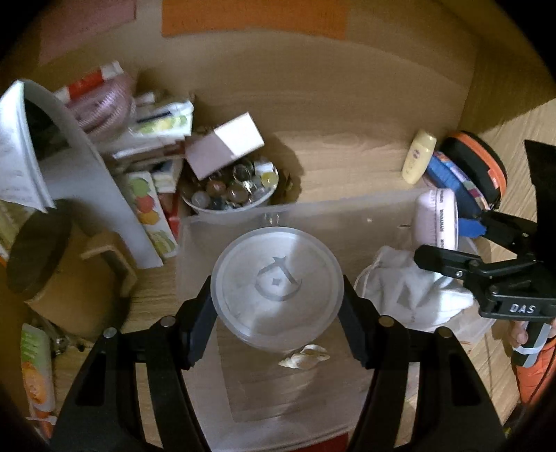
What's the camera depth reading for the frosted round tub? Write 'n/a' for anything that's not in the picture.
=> about 9.5 cm
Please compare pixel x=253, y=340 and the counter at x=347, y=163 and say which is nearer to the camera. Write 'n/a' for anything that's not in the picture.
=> pixel x=253, y=340
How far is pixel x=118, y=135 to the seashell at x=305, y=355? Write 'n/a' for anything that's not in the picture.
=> about 21.8 cm
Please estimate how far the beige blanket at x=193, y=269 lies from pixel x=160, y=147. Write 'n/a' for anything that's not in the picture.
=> n/a
